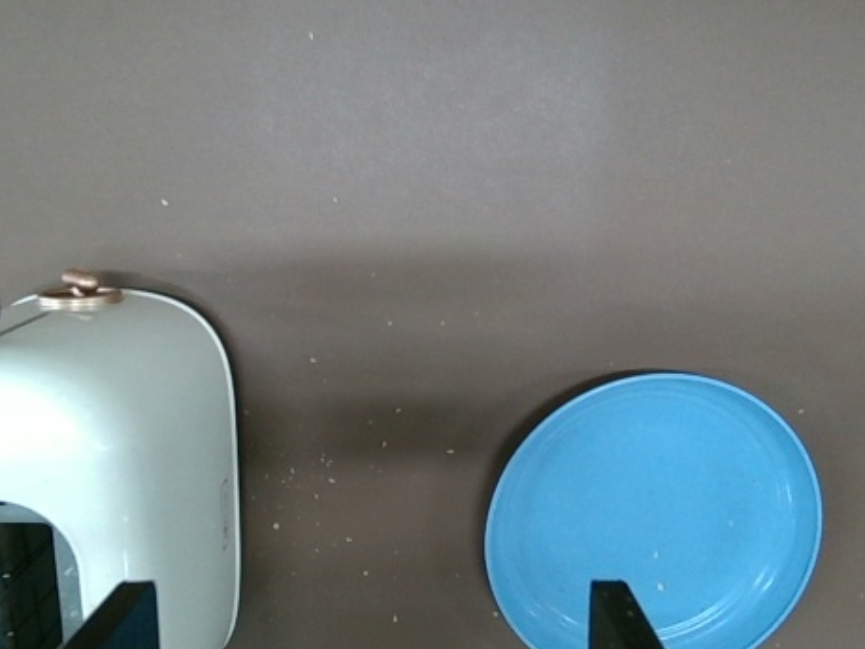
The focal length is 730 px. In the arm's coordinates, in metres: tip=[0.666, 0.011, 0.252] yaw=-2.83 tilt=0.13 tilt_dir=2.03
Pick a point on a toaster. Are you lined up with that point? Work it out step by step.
Toaster: pixel (53, 432)
Spot straight below the gripper: (395, 330)
Offset right in the picture ≈ -0.120 m
Offset up in the picture ≈ 0.003 m
Picture right, in the arm's axes = (cos(yaw), sin(yaw)) = (cos(-2.83), sin(-2.83)) = (-0.952, -0.307)
Picture up, in the arm's axes = (-sin(yaw), cos(yaw)) = (0.307, -0.952)
Move = offset right * picture right + offset up * picture up = -0.120 * (-0.952, -0.307) + 0.003 * (0.307, -0.952) = (0.115, 0.034) m
Target = tip + move = (0.666, 0.011) + (0.115, 0.034) = (0.781, 0.045) m
Length of the move = sqrt(0.115^2 + 0.034^2) = 0.120 m
Lined up (within 0.02 m)? 0.120 >= 0.02, so no
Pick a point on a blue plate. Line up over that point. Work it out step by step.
Blue plate: pixel (669, 485)
Spot straight below the gripper: (395, 330)
Offset right in the picture ≈ 0.163 m
Offset up in the picture ≈ -0.098 m
Picture right, in the arm's axes = (cos(yaw), sin(yaw)) = (cos(-2.83), sin(-2.83)) = (-0.952, -0.307)
Picture up, in the arm's axes = (-sin(yaw), cos(yaw)) = (0.307, -0.952)
Move = offset right * picture right + offset up * picture up = 0.163 * (-0.952, -0.307) + (-0.098) * (0.307, -0.952) = (-0.185, 0.043) m
Target = tip + move = (0.666, 0.011) + (-0.185, 0.043) = (0.481, 0.054) m
Length of the move = sqrt((-0.185)^2 + 0.043^2) = 0.190 m
Lined up already (within 0.02 m)? 0.190 >= 0.02, so no
